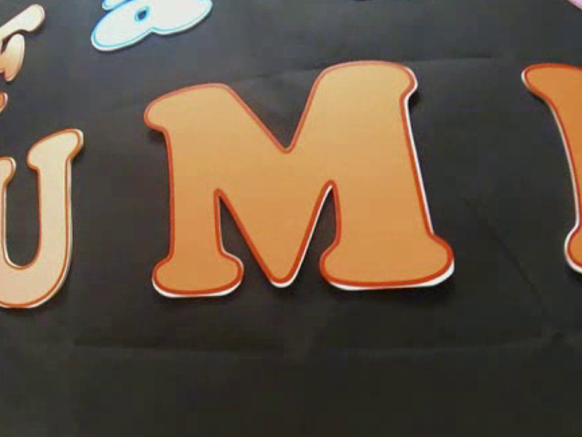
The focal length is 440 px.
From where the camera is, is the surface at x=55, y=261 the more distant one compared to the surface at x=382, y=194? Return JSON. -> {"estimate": true}
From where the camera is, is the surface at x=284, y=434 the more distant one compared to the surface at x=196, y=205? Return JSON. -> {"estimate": false}
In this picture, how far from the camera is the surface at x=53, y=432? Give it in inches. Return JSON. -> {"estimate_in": 19.4}
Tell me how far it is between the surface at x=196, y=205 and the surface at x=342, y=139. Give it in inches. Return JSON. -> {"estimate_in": 7.8}
